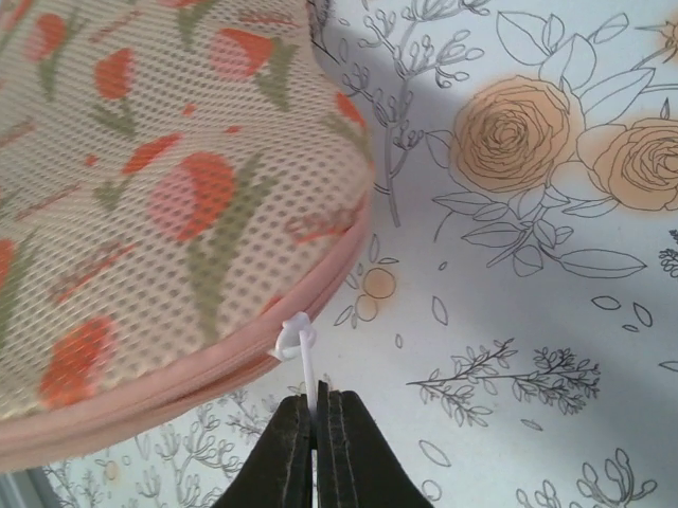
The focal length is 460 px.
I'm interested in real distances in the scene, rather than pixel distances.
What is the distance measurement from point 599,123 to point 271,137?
0.097 m

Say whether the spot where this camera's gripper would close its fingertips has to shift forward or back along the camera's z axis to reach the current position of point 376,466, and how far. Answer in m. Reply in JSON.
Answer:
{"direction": "back", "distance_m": 0.032}

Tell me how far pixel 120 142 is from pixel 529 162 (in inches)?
5.11

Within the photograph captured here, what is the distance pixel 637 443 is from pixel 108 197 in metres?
0.155

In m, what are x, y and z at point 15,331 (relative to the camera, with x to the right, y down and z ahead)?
(-0.075, 0.018, 0.101)

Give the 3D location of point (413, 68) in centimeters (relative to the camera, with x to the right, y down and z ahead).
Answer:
(2.8, -7.0, 17.2)

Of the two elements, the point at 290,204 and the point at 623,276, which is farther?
the point at 623,276

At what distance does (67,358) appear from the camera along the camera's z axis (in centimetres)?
9.2

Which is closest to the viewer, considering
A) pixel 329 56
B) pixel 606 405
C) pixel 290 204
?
pixel 290 204

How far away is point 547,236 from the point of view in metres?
0.140

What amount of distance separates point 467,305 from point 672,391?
0.056 metres

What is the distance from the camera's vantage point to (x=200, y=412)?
19.9 cm

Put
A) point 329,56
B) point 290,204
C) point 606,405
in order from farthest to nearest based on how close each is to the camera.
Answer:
1. point 329,56
2. point 606,405
3. point 290,204

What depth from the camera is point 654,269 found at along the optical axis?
125 millimetres

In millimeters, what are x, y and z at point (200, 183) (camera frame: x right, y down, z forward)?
(-35, -18, 113)

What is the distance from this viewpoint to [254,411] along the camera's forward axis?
7.24 inches

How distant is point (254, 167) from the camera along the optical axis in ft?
0.369

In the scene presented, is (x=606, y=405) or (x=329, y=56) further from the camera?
(x=329, y=56)

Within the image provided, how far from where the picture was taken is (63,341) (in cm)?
9.5

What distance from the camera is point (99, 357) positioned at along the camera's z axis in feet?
0.296

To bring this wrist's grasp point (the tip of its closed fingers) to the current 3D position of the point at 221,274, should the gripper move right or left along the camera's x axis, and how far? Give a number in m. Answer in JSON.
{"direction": "left", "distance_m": 0.022}

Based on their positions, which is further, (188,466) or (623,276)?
(188,466)

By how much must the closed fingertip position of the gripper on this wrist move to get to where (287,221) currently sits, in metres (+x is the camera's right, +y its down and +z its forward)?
(-0.008, -0.042, 0.007)

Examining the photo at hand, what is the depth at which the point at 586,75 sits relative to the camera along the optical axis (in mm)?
142

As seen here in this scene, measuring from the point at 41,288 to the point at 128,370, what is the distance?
0.126ft

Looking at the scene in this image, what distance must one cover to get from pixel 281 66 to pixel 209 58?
26 mm

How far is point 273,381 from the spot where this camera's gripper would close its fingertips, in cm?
9.1
